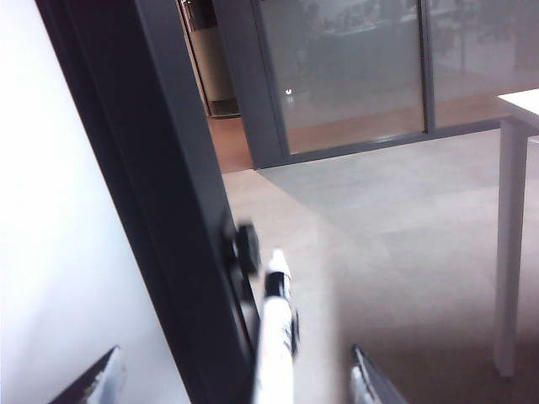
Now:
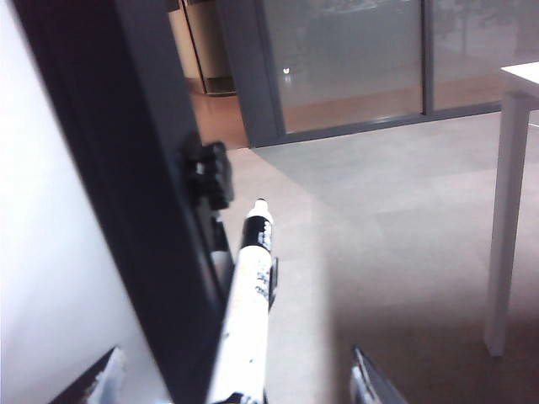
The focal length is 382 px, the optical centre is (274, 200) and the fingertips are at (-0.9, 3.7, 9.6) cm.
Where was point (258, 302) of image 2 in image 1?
[285, 357]
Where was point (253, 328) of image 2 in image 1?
[283, 381]
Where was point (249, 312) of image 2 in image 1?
[278, 366]
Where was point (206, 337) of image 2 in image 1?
[239, 381]
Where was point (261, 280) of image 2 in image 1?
[285, 334]
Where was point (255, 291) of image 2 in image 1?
[282, 346]
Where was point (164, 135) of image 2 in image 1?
[209, 223]
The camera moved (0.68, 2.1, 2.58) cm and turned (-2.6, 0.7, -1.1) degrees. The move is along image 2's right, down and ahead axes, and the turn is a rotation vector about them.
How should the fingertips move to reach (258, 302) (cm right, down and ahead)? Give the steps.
Same point in image 1: (285, 357)
Lens distortion: small
Without the rotation = (285, 357) rotated by (2.6, -0.7, 1.1) degrees = (277, 337)
Parallax in y = 337 - 302 = 35 px
Pixels from centre = 337 - 200 = 137 px
Depth = (focal length * move down - pixels from centre * move ahead) / parallax = (382 * 2.1 - 137 * 2.58) / 35 = (802.2 - 353.46) / 35 = 448.74 / 35 = 12.8 cm
Right of the camera = (x - centre x) * depth / focal length = (258 - 274) * 12.8 / 382 = -0.5 cm
Down from the camera = (y - centre y) * depth / focal length = (302 - 200) * 12.8 / 382 = 3.4 cm
Offset = (right, down, depth) - fingertips = (-0.5, 3.4, 12.8) - (-0.9, 3.7, 9.6) = (0.4, -0.3, 3.2) cm
If I closed now, would that point be between the fingertips? no
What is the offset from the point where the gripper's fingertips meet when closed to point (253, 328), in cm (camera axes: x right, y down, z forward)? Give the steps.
Same point in image 1: (283, 381)
Lens distortion: small
Without the rotation = (283, 381) rotated by (2.6, -0.7, 1.1) degrees = (275, 360)
Parallax in y = 360 - 328 = 32 px
Pixels from centre = 360 - 200 = 160 px
Depth = (focal length * move down - pixels from centre * move ahead) / parallax = (382 * 2.1 - 160 * 2.58) / 32 = (802.2 - 412.8) / 32 = 389.4 / 32 = 12.2 cm
Right of the camera = (x - centre x) * depth / focal length = (253 - 274) * 12.2 / 382 = -0.7 cm
Down from the camera = (y - centre y) * depth / focal length = (328 - 200) * 12.2 / 382 = 4.1 cm
Offset = (right, down, depth) - fingertips = (-0.7, 4.1, 12.2) - (-0.9, 3.7, 9.6) = (0.2, 0.4, 2.6) cm
If I closed now, would that point be between the fingertips? no
